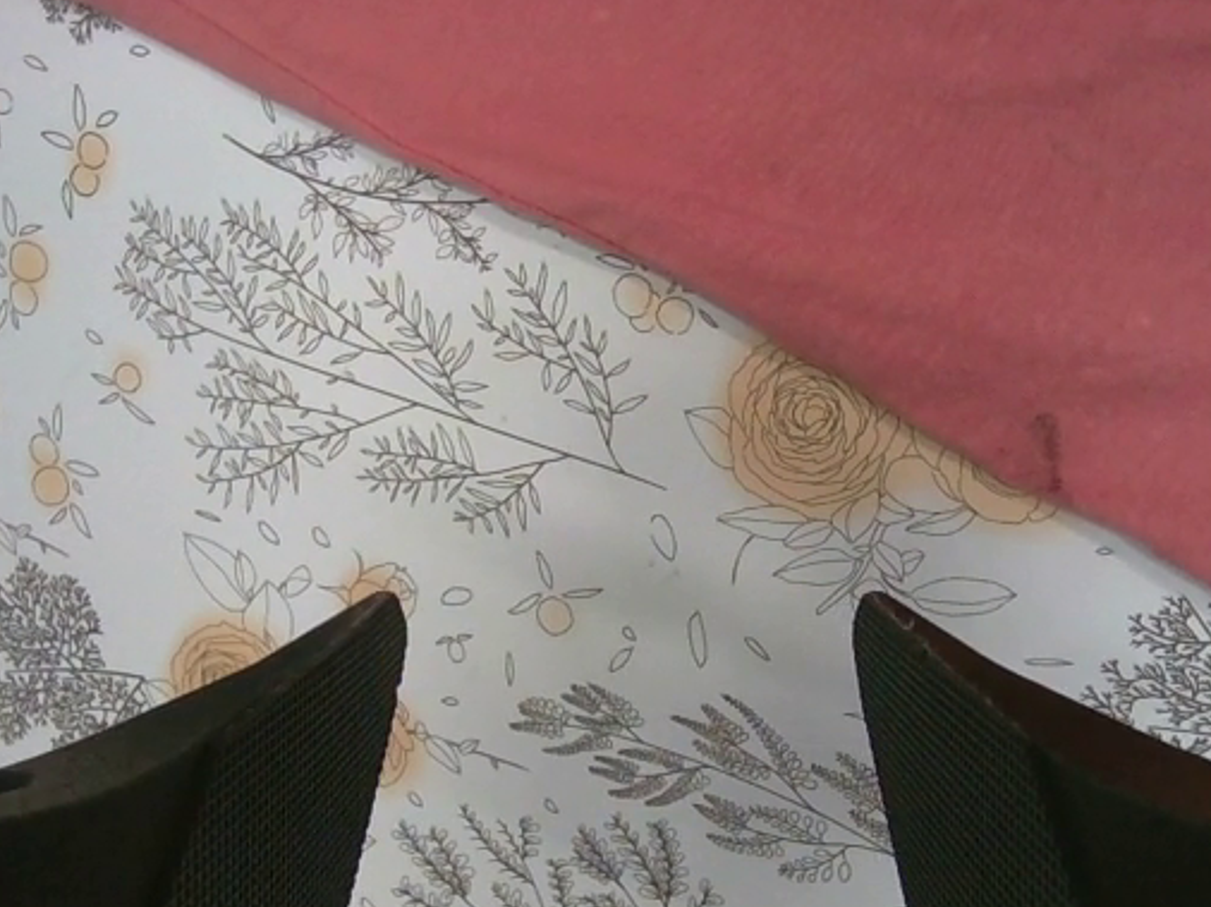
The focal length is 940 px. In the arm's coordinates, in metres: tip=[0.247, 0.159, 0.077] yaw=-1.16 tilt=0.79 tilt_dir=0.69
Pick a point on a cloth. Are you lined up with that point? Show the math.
Cloth: at (1051, 173)
Spot straight below the gripper: (710, 546)
Gap right in the picture ≈ 0.068 m
Gap up in the picture ≈ 0.077 m
Picture right, in the arm's axes = (cos(yaw), sin(yaw)) = (cos(-1.16), sin(-1.16)) = (0.399, -0.917)
Picture up, in the arm's axes = (-sin(yaw), cos(yaw)) = (0.917, 0.399)
Move = gap right × picture right + gap up × picture up = 0.068 × (0.399, -0.917) + 0.077 × (0.917, 0.399) = (0.098, -0.032) m
Target = tip + move = (0.247, 0.159) + (0.098, -0.032) = (0.345, 0.127) m
Length of the move = √(0.098² + (-0.032)²) = 0.103 m
Lined up (within 0.02 m)? 0.103 ≥ 0.02, so no
